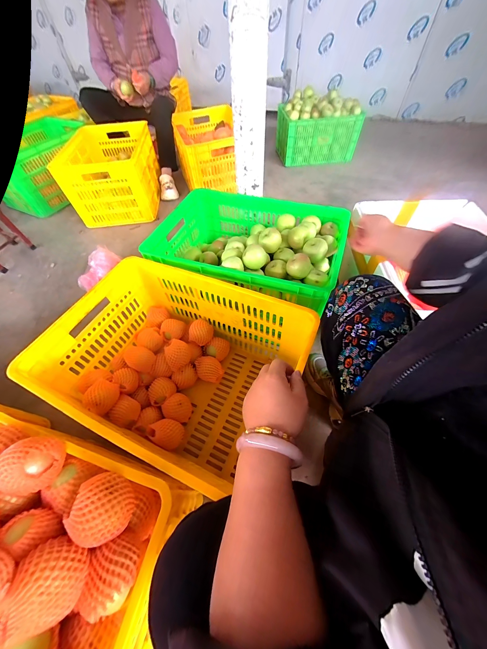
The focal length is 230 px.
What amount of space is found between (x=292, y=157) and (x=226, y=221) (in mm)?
999

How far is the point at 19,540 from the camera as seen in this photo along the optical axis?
0.32 m

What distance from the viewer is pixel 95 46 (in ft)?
3.98

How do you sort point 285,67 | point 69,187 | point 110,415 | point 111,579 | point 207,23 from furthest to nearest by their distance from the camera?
point 285,67, point 207,23, point 69,187, point 110,415, point 111,579

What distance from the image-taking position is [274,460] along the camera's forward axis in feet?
0.79

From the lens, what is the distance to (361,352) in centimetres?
42.6

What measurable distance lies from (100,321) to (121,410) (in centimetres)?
26.4

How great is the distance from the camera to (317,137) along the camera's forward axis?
1510mm

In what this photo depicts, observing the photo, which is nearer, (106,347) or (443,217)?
(106,347)

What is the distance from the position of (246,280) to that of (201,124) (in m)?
1.39

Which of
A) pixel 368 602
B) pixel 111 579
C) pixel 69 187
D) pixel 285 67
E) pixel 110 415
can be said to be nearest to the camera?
pixel 368 602

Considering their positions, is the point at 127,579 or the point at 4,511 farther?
the point at 4,511

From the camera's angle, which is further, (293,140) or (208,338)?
(293,140)

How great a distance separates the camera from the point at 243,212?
92.8 cm

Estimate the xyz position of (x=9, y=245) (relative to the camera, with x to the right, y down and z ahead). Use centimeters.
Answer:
(-118.6, -40.2, 119.1)

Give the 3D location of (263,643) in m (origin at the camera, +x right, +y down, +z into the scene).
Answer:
(0.013, 0.209, 0.154)

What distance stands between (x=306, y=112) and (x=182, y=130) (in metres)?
0.75

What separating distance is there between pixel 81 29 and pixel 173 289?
7.958 feet

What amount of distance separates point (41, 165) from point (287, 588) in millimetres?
1847

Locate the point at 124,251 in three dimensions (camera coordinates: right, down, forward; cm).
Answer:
(-64.9, -40.0, 128.2)

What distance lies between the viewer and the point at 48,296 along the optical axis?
1.07 m

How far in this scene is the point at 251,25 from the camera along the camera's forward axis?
1.818 feet

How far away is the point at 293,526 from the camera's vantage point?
0.21 metres
